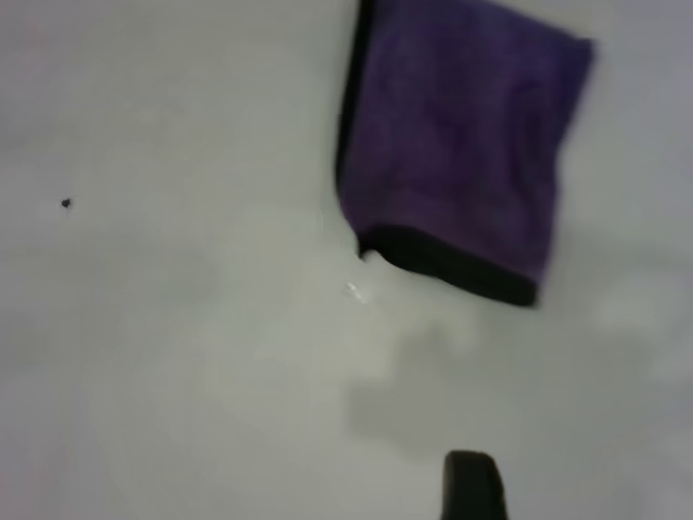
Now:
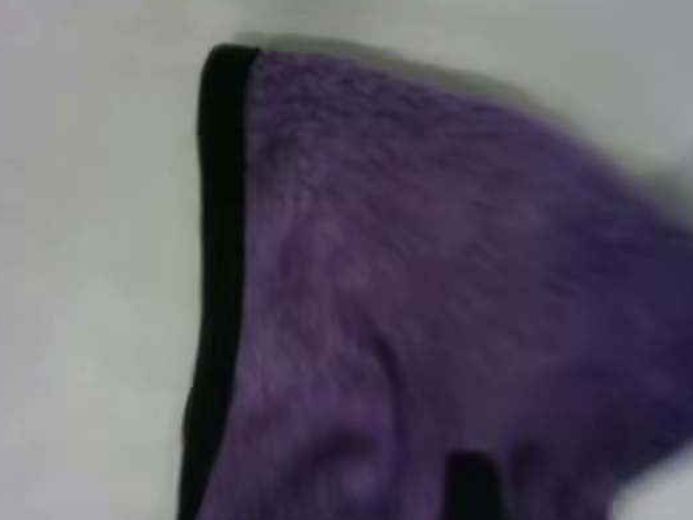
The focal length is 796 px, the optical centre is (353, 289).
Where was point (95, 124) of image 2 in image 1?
[294, 3]
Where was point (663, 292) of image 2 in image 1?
[537, 73]
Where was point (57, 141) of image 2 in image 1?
[274, 9]
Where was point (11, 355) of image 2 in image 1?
[218, 120]
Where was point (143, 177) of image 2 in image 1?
[310, 30]
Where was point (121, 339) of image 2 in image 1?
[279, 114]
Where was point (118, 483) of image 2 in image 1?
[257, 202]
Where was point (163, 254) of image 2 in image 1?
[311, 69]
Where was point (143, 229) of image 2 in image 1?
[304, 55]
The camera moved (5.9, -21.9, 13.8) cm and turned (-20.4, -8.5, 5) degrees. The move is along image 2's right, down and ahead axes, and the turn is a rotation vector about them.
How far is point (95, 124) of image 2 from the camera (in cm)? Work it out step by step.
In image 1: (294, 3)
Lens distortion: small
With the camera's turn undone = (294, 3) rotated by (20.4, 8.5, -5) degrees = (369, -378)
Shift in y = -378 − 124 = -502 px
Pixels from centre = -378 − 289 = -667 px
Depth = (focal length × move down − pixels from centre × move ahead) ÷ shift = (796 × (-21.9) − (-667) × 13.8) ÷ (-502) = (-17432.4 − (-9204.6)) ÷ (-502) = -8227.8 ÷ (-502) = 16.4 cm
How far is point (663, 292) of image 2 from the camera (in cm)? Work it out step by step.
In image 1: (537, 73)
Lens distortion: small
With the camera's turn undone = (537, 73) rotated by (20.4, 8.5, -5) degrees = (679, -330)
Shift in y = -330 − 292 = -622 px
Pixels from centre = -330 − 289 = -619 px
Depth = (focal length × move down − pixels from centre × move ahead) ÷ shift = (796 × (-21.9) − (-619) × 13.8) ÷ (-622) = (-17432.4 − (-8542.2)) ÷ (-622) = -8890.2 ÷ (-622) = 14.3 cm
